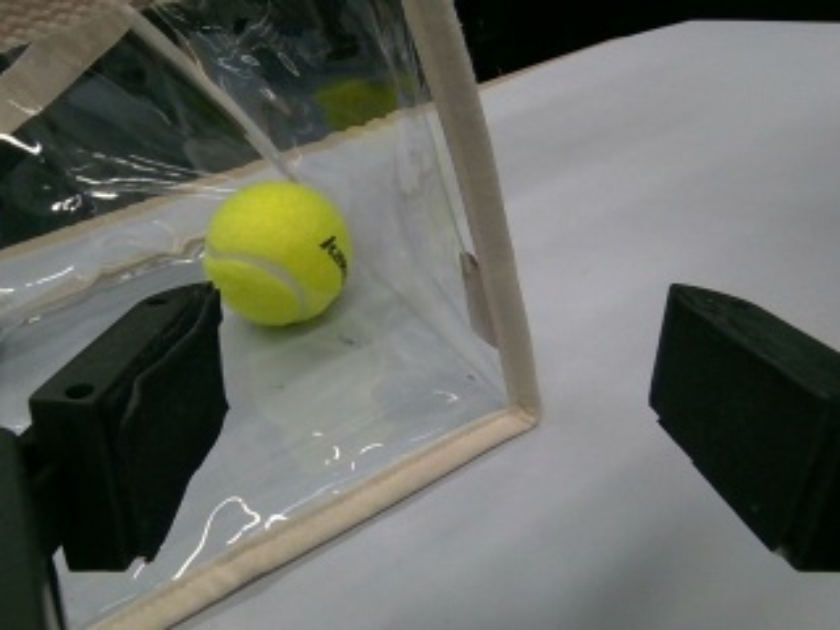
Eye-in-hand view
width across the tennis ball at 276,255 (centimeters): 6.4
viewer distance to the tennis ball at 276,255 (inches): 9.7
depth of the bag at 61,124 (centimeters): 34.4
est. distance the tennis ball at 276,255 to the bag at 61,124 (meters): 0.203
